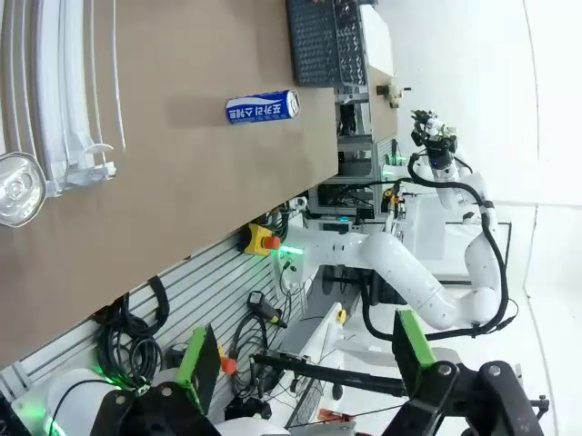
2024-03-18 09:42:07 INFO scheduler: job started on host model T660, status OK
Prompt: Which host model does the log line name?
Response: The log line names the host model as T660.

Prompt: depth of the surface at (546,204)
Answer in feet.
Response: It's 12 feet away.

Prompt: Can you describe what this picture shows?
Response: A sideways view of a robot workspace shows a brown table with a blue can and a dark basket, a white robot arm beyond it, and black gripper fingers with green pads along the edge.

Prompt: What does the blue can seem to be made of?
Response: The blue can seems to be made of metal.

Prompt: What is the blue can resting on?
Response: On the brown tabletop

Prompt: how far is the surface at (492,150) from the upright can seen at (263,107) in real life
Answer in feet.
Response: It's about 15 feet.

